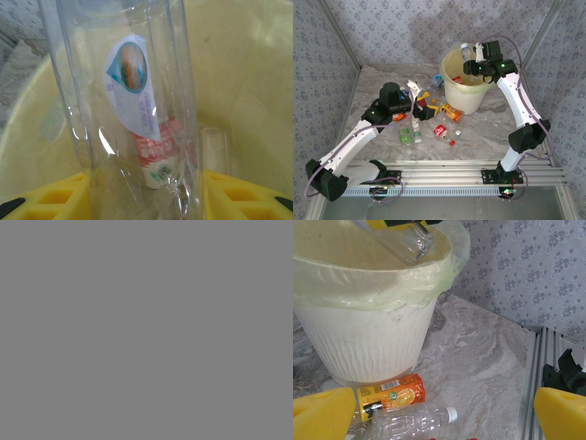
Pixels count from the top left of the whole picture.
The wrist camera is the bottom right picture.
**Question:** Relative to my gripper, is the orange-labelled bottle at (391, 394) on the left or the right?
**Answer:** Compared with the jaws, the orange-labelled bottle at (391, 394) is off to the left.

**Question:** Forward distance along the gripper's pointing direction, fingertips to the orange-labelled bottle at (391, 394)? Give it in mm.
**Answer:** Measured along the approach axis, the fingertips are short of the orange-labelled bottle at (391, 394) by 183 mm.

